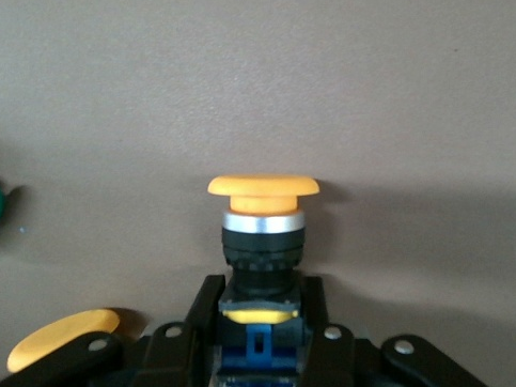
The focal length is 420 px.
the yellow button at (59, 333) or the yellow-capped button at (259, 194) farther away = the yellow button
